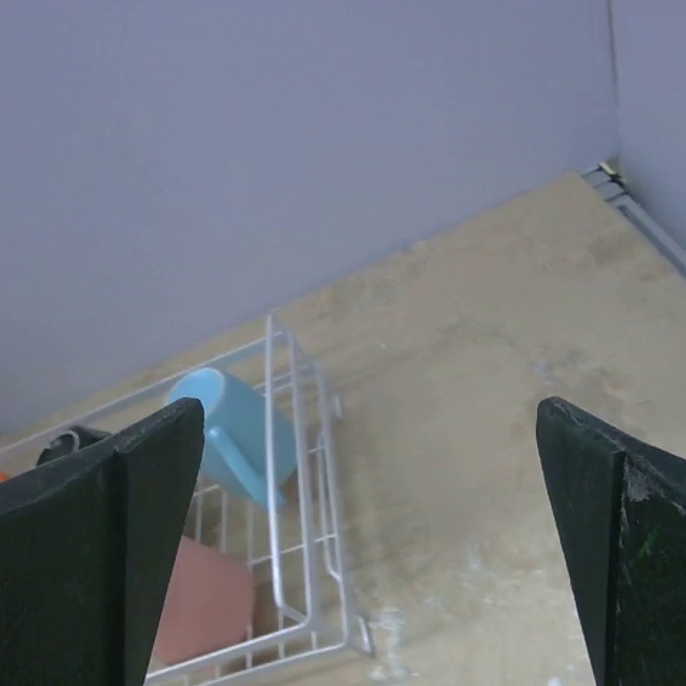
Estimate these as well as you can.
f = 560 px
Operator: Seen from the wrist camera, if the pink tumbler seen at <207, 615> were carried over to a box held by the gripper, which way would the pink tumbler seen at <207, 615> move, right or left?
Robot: right
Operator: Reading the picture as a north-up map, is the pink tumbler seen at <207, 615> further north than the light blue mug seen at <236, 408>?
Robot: no
